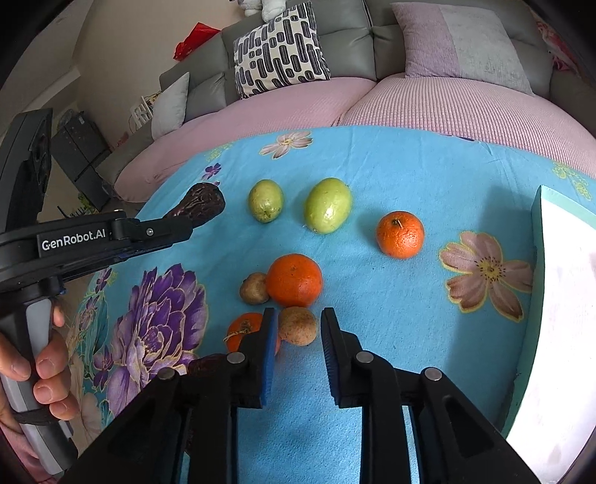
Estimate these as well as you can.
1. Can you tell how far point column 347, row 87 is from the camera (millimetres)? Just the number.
539
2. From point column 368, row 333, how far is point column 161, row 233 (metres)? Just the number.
0.145
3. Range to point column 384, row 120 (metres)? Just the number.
0.320
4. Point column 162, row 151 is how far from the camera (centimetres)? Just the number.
79.7
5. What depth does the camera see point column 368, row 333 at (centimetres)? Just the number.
13.0
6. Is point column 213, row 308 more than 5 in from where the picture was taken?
Yep.
